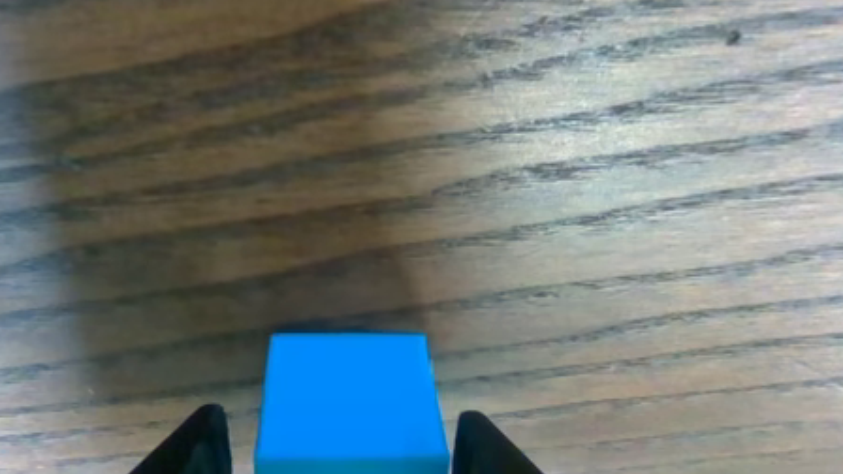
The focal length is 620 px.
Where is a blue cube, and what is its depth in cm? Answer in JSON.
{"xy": [350, 437], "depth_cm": 8.2}
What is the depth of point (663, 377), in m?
0.107
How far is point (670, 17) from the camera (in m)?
0.078
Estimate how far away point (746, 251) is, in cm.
9.5
